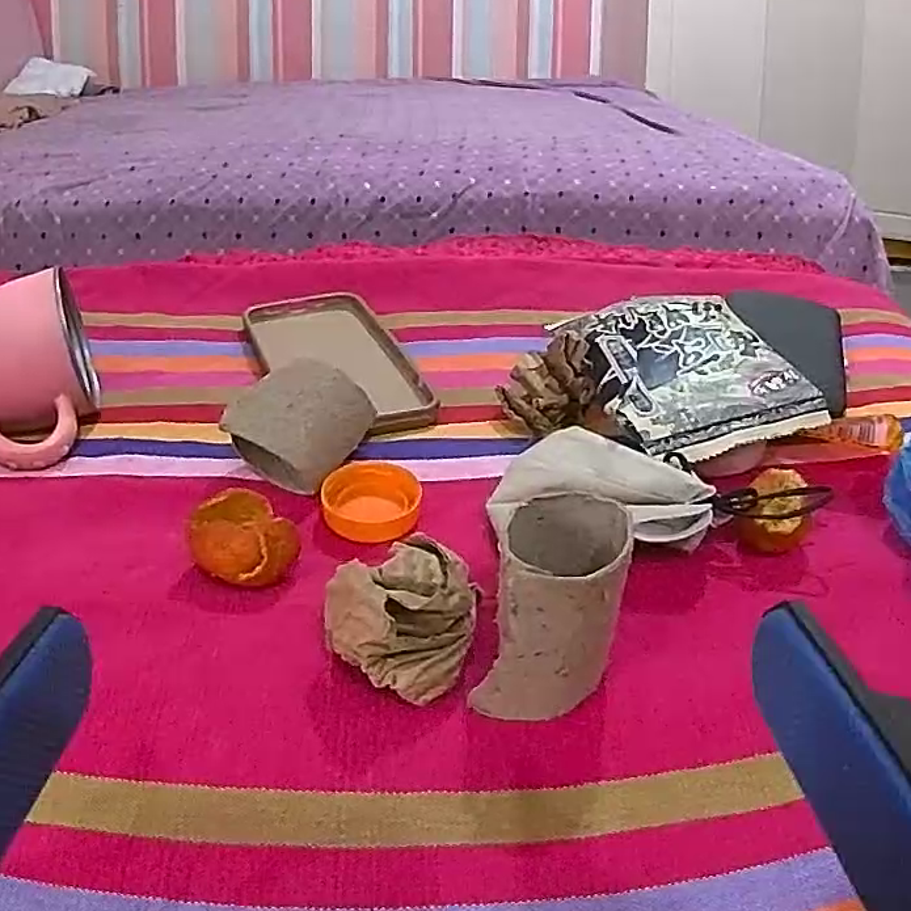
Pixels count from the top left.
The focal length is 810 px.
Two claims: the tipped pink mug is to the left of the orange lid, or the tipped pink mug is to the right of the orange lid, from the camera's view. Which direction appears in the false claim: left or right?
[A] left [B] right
B

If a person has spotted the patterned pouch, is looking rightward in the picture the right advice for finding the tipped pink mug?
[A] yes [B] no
B

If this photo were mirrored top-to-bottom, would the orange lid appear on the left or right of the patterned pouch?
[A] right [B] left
B

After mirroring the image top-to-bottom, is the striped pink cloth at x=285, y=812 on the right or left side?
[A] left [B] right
A

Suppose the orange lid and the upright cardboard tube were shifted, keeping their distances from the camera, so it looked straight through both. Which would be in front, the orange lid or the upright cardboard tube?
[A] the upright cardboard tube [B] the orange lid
A

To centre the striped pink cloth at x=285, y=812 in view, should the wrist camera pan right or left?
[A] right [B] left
B

